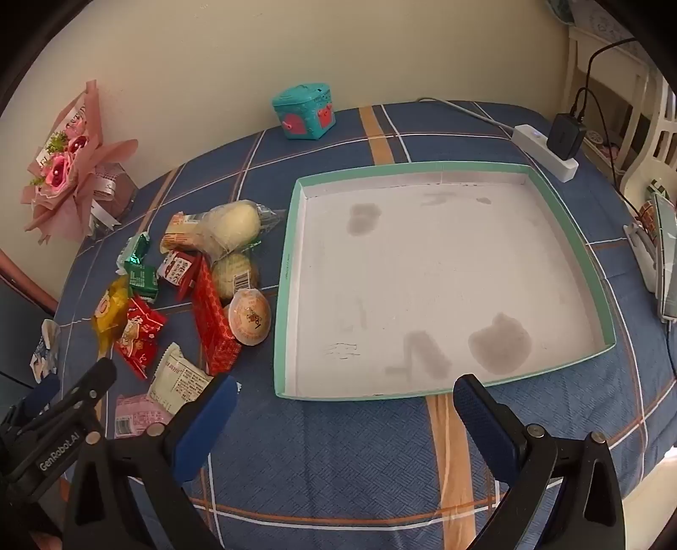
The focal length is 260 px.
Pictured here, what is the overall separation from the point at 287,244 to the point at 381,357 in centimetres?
12.8

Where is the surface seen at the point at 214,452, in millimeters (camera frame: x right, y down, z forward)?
(-112, 135, 178)

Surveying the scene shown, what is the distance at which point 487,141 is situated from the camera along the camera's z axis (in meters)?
0.298

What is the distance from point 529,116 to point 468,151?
0.925 ft

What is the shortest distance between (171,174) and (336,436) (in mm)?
602

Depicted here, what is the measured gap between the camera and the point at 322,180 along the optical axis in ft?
0.884

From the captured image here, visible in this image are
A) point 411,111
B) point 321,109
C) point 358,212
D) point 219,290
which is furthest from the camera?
point 411,111

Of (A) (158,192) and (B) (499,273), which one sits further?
(A) (158,192)

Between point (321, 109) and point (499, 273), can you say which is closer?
point (499, 273)

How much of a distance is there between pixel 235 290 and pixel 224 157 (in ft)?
1.100

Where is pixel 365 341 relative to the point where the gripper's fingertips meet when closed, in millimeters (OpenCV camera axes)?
(17, -2, 74)

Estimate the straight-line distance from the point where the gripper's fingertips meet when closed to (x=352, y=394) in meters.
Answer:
0.068

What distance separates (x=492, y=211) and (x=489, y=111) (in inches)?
12.28

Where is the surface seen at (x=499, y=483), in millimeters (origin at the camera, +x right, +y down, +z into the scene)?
(117, 139, 130)

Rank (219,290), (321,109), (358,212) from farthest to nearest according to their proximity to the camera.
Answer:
(321,109) > (358,212) > (219,290)

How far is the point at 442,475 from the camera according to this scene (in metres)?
0.145

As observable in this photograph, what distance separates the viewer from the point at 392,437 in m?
0.166

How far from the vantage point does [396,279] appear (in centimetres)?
22.2

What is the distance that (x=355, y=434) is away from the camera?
17.2 centimetres

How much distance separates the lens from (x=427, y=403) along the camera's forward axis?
172mm

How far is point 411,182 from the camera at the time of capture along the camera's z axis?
0.269 meters

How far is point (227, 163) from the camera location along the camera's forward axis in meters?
0.385

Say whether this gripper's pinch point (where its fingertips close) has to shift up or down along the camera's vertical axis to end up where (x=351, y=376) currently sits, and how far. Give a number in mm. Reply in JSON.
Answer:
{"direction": "down", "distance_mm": 23}

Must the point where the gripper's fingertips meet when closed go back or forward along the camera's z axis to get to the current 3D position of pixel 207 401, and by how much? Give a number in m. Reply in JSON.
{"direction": "back", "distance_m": 0.051}

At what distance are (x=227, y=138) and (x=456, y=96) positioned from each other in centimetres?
47.9

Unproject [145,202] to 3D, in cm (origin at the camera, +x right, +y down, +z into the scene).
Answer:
(-42.9, -20.7, 41.7)

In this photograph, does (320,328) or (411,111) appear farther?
(411,111)
